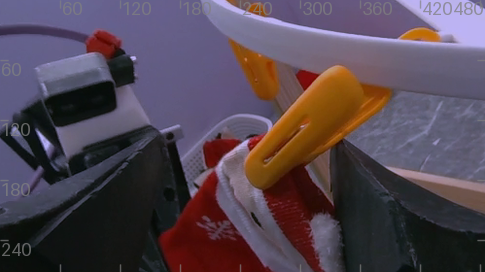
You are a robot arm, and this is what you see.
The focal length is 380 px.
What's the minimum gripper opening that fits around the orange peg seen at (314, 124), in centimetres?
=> 1.9 cm
